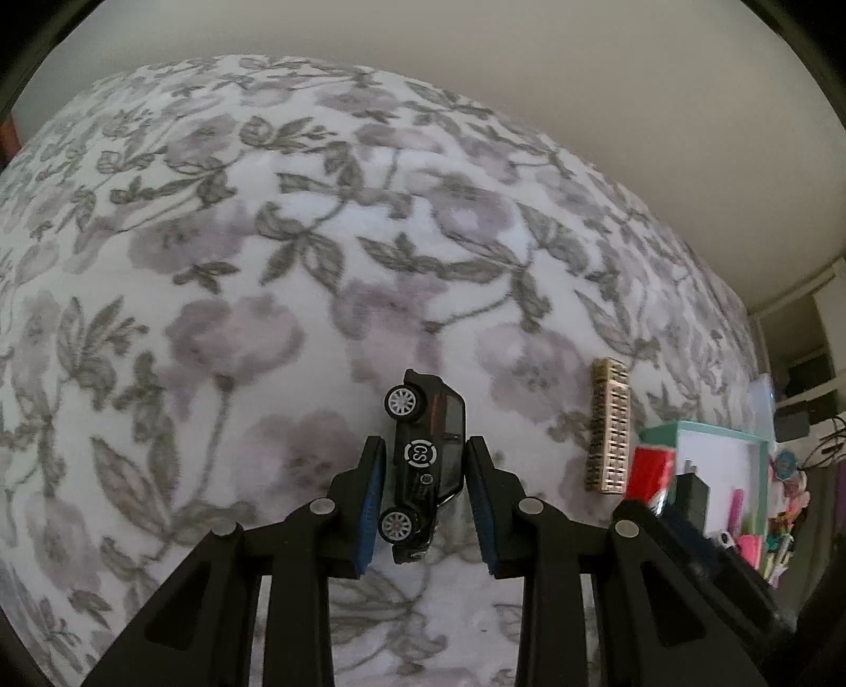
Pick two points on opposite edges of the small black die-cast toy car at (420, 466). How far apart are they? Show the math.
Actual size ≈ 2.4 cm
Opposite edges: (393, 465), (461, 468)
Apparent size = √((461 - 393)² + (468 - 465)²) = 68 px
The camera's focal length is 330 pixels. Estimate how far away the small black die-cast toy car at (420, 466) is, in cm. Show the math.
Depth = focal length × actual size / apparent size = 330 × 2.4 / 68 = 11.6 cm
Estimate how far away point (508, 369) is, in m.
0.165
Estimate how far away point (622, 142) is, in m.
0.271
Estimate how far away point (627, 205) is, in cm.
27.8
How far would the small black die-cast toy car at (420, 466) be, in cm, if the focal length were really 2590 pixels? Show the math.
Depth = focal length × actual size / apparent size = 2590 × 2.4 / 68 = 91.4 cm
